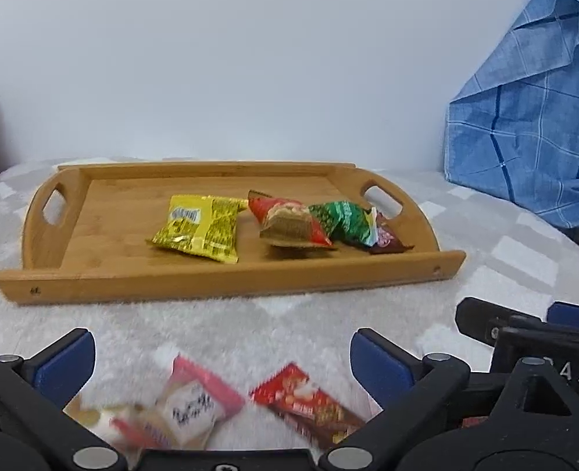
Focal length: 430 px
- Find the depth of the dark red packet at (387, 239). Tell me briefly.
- Somewhere near 38.2 centimetres.
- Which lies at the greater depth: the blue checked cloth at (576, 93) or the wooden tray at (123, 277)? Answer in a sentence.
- The blue checked cloth is deeper.
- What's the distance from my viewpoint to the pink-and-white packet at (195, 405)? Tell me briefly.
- Close to 20.1 centimetres.
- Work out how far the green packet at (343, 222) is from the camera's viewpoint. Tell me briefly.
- Looks like 37.3 centimetres.
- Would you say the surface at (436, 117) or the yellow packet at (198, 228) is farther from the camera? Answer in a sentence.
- The surface at (436, 117) is the more distant one.
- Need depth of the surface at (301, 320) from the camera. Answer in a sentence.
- That's 30.7 centimetres.
